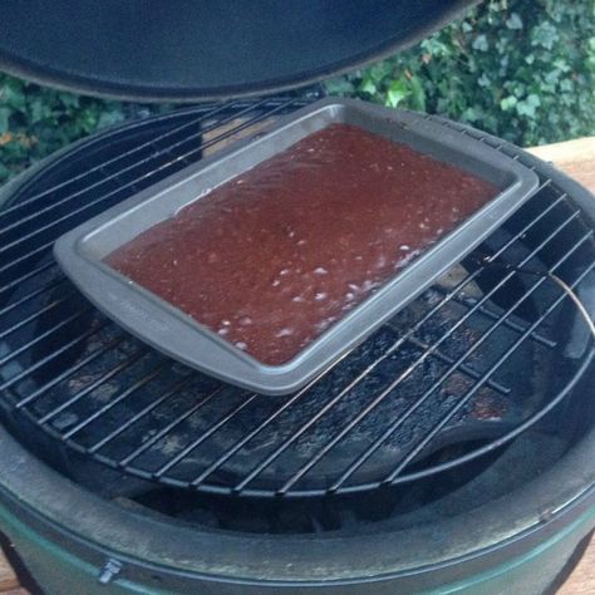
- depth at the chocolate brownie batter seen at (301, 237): 37.1 in
